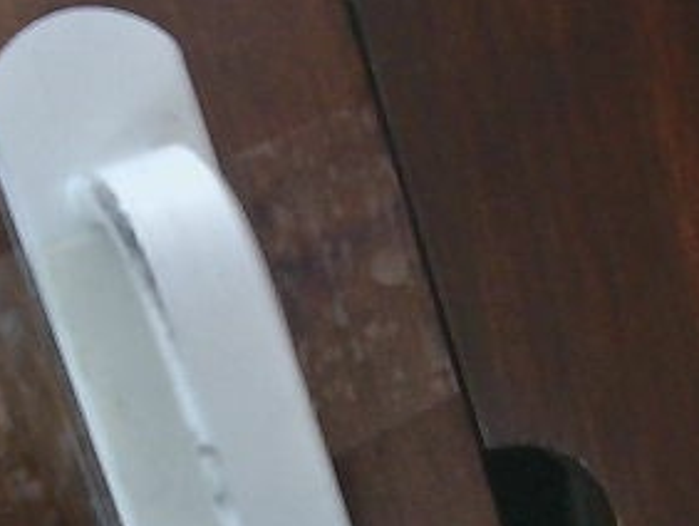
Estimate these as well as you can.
(1) Between point column 593, row 53 and point column 174, row 504, how far is it?
(A) 7cm
(B) 3cm
(C) 10cm
(D) 4cm
Solution: (C) 10cm
(2) What distance is point column 30, row 58 from the camera at?
(A) 30cm
(B) 8cm
(C) 4cm
(D) 16cm
Solution: (D) 16cm
(3) Is it the case that point column 682, row 343 is closer to the camera than point column 174, row 504?
(A) No
(B) Yes
Solution: (A) No
